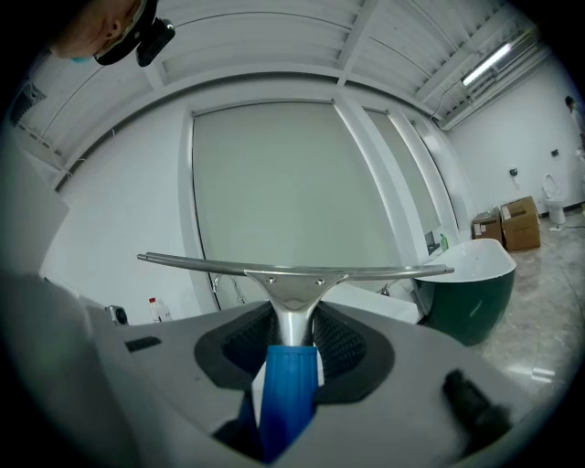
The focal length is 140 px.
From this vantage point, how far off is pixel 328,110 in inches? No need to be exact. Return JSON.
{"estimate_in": 49}
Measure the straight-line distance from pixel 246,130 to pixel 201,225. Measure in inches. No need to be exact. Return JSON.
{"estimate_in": 36}
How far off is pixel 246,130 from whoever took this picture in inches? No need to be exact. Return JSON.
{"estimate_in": 40}
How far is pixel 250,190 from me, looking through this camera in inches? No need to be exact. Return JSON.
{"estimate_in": 38}
